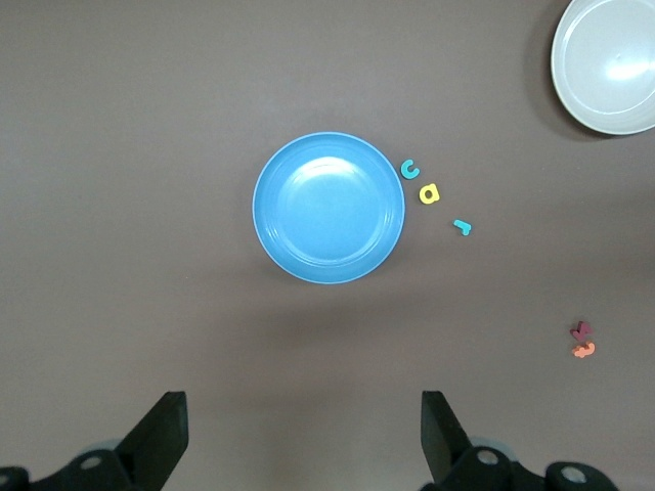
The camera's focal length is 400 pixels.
width of the blue plate at (329, 199) (mm)	197
